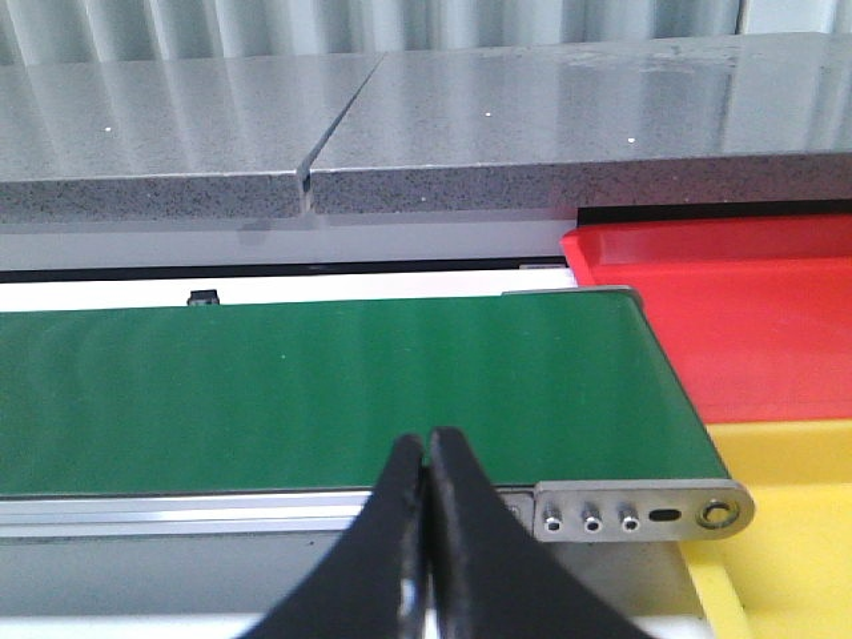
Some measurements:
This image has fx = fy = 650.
Tell me whether the yellow tray at (776, 582) sits left of the fingers. Answer yes or no. no
Ignoring left-right and up-down, how far ahead of the fingers along the gripper's axis is the yellow tray at (776, 582), in cm? Digits only. 12.9
Looking at the wrist feed, should the fingers be moved up or down to point at the yellow tray at (776, 582)? down
